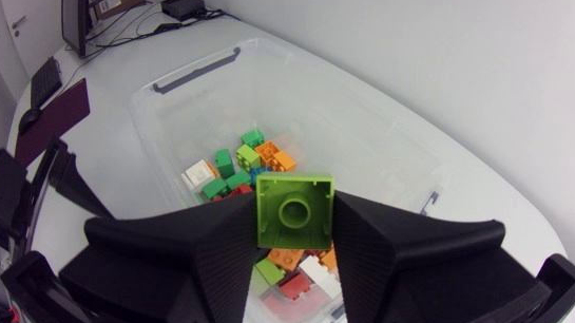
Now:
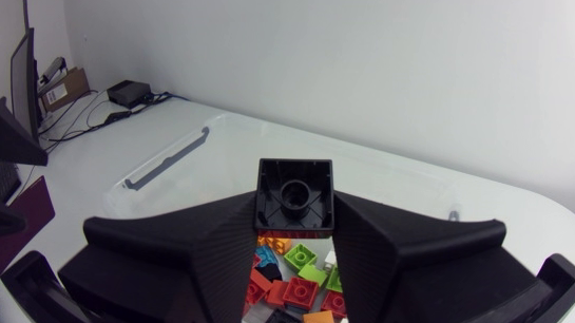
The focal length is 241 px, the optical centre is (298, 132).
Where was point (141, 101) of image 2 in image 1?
[193, 16]
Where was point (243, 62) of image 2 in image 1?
out of view
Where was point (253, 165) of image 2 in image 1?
[282, 91]
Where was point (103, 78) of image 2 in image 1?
out of view
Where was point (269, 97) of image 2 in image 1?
[314, 31]
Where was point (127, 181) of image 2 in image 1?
[154, 85]
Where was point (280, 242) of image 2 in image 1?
[279, 165]
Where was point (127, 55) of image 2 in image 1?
out of view
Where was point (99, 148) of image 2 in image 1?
[143, 55]
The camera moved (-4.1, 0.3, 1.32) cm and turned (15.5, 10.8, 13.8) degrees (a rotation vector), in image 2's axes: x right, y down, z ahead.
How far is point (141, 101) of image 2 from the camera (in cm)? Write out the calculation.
In image 1: (193, 16)
Lens distortion: too large to triangulate
Estimated depth ≈ 74.8 cm
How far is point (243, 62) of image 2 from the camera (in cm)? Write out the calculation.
In image 1: out of view, so can't triangulate
Estimated depth ≈ 58.7 cm
